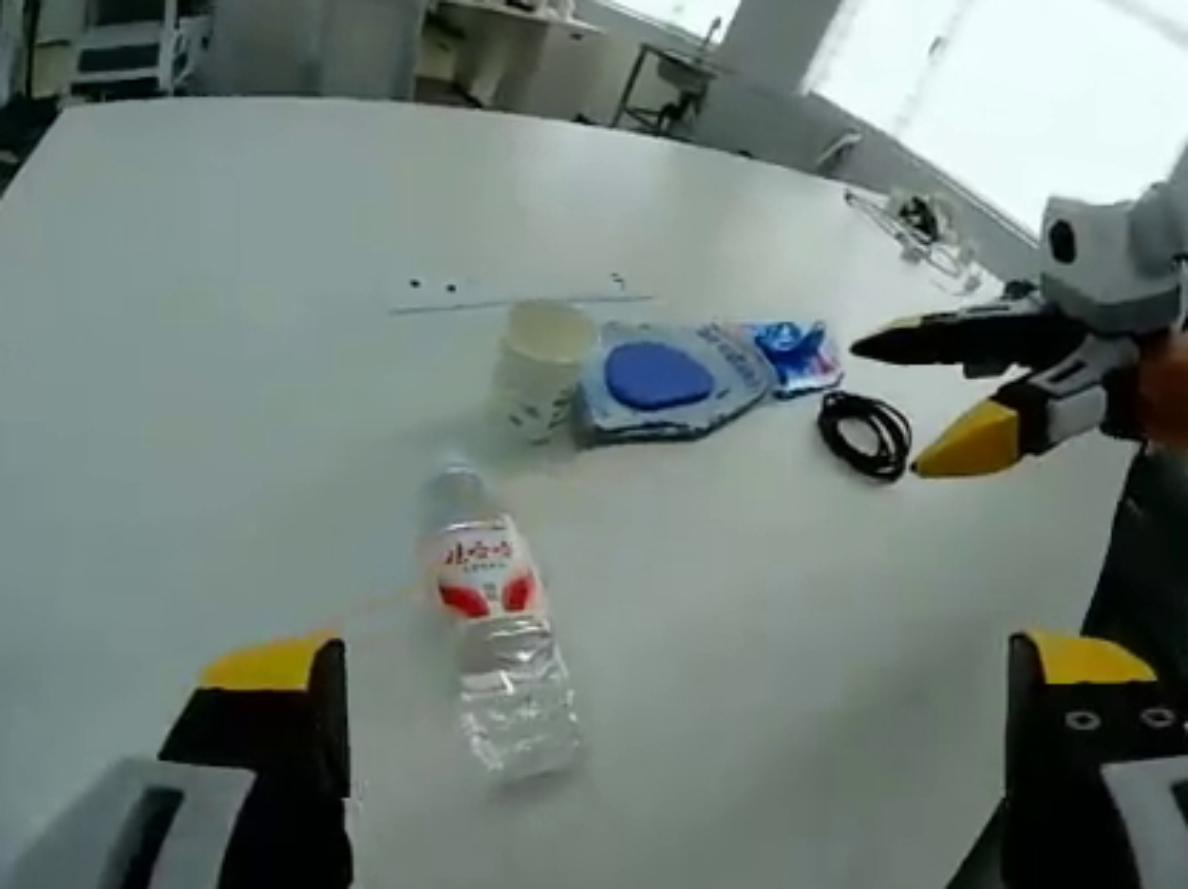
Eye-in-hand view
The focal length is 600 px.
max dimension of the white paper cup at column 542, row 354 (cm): 9.4
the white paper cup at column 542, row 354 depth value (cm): 37.6
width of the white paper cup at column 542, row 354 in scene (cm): 5.5
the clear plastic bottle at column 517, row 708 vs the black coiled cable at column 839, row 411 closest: clear plastic bottle
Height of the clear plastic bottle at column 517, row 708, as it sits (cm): 5.6
